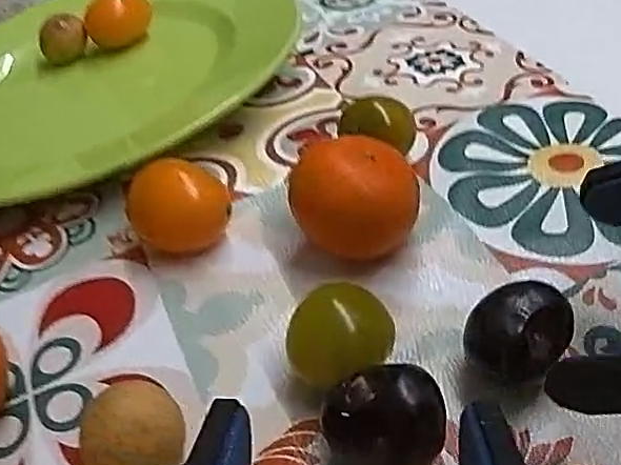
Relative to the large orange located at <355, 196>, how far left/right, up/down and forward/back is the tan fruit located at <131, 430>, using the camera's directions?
53 mm left / 57 mm down / 39 mm back
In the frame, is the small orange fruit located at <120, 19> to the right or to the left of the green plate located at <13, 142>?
right
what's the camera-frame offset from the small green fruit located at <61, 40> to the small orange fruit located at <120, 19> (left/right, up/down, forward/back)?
31 mm right / 10 mm up / 4 mm forward
